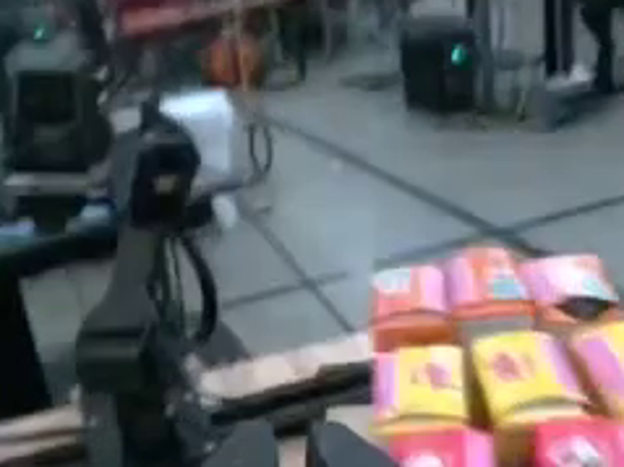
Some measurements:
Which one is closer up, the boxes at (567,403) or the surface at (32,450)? Comparing how far the boxes at (567,403) and the surface at (32,450) are from the camera, the nearer is the boxes at (567,403).
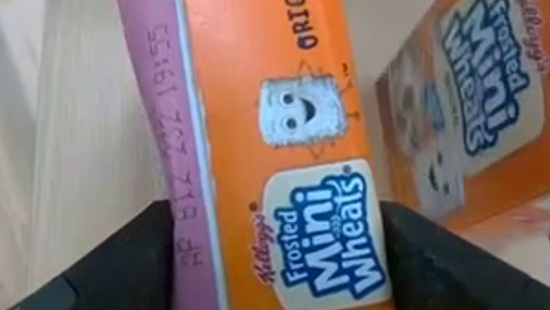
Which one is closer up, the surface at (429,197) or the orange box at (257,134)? Comparing how far the surface at (429,197) and the orange box at (257,134) are from the camera, the nearer is the orange box at (257,134).
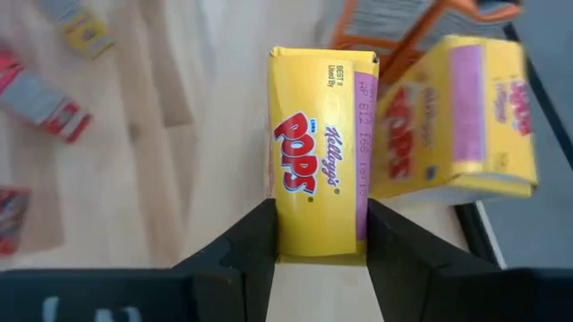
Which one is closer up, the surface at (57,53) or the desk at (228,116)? Comparing how far the surface at (57,53) and the desk at (228,116) are from the camera, the nearer is the desk at (228,116).
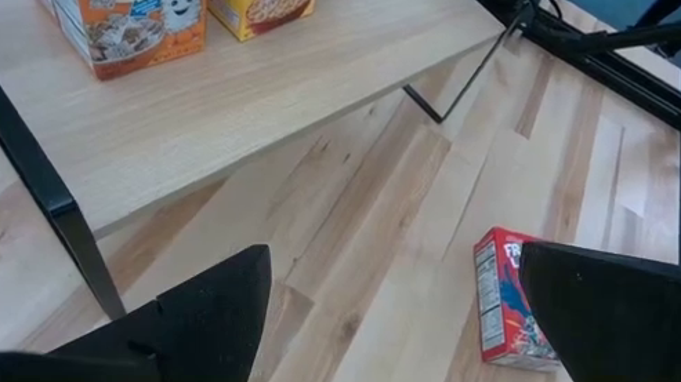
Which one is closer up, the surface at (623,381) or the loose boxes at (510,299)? Comparing how far the surface at (623,381) and the loose boxes at (510,299) are from the camera, the nearer is the surface at (623,381).
